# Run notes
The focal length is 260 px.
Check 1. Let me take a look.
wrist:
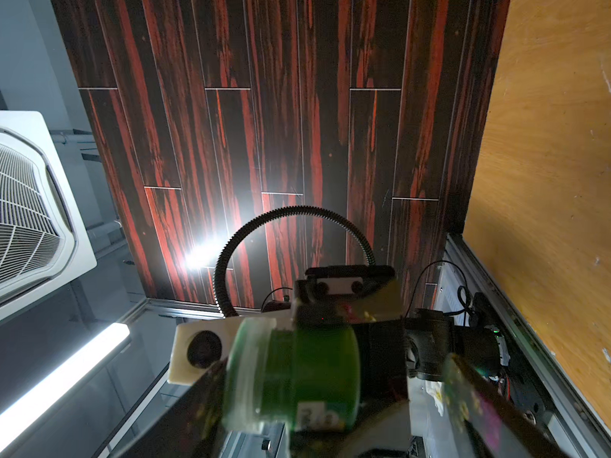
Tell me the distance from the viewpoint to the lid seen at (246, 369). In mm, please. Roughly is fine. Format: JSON {"answer_mm": 80}
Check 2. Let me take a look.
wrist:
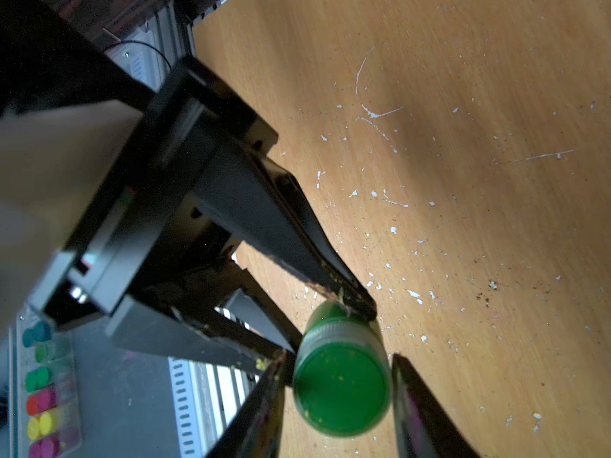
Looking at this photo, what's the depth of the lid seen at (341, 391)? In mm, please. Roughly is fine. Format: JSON {"answer_mm": 82}
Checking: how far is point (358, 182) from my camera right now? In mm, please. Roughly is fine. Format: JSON {"answer_mm": 326}
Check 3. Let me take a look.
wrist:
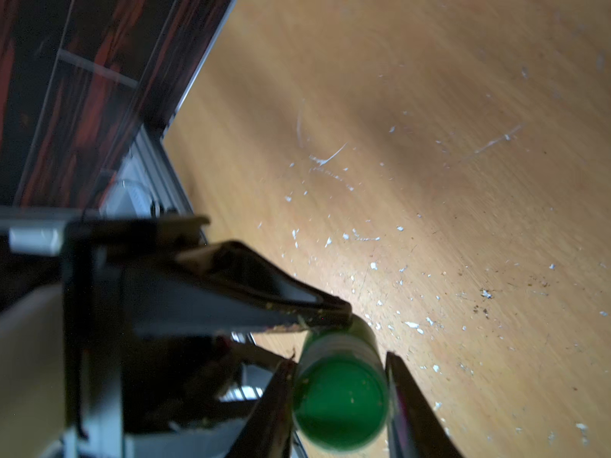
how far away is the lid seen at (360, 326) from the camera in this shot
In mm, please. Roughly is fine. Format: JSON {"answer_mm": 98}
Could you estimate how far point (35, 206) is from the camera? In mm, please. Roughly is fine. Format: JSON {"answer_mm": 645}
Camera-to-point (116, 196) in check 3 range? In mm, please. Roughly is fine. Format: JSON {"answer_mm": 685}
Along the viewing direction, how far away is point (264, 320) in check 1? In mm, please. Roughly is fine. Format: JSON {"answer_mm": 92}
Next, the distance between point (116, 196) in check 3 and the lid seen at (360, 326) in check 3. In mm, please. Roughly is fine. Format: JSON {"answer_mm": 768}
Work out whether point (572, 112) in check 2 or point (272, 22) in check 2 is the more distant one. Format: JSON {"answer": "point (272, 22) in check 2"}
